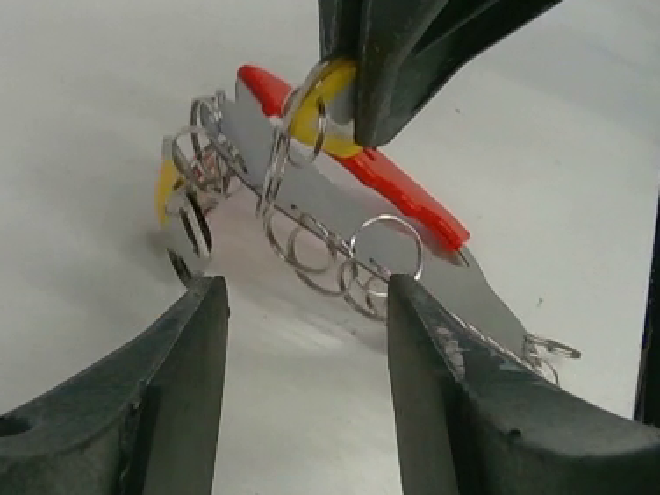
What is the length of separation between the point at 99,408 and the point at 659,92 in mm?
389

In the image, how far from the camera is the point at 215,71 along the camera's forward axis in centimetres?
30.2

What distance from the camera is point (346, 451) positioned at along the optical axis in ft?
0.721

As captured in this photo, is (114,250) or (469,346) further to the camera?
(114,250)

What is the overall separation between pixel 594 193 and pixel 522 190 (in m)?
0.039

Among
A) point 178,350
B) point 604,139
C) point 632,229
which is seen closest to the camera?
point 178,350

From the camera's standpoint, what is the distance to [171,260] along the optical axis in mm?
241

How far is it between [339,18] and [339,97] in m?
0.020

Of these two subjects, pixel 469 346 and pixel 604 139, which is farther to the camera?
pixel 604 139

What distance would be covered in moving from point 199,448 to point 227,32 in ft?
0.823

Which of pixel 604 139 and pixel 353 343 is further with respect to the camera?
pixel 604 139

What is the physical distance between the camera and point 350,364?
0.778ft

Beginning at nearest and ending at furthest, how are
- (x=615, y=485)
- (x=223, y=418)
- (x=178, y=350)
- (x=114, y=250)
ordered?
(x=615, y=485)
(x=178, y=350)
(x=223, y=418)
(x=114, y=250)

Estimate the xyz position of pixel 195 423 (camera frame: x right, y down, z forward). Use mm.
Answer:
(-20, 26, 104)

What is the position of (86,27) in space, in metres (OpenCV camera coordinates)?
(-0.109, -0.098, 0.296)

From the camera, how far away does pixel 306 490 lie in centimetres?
21.0

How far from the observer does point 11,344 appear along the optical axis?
21.0 cm

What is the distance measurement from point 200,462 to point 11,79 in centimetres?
21.6

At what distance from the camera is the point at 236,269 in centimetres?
24.6

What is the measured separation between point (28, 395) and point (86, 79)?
137 mm

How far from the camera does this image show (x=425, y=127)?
317 millimetres

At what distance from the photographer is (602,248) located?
30.2 cm

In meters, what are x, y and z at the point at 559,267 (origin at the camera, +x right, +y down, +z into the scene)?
(0.095, 0.008, 0.289)
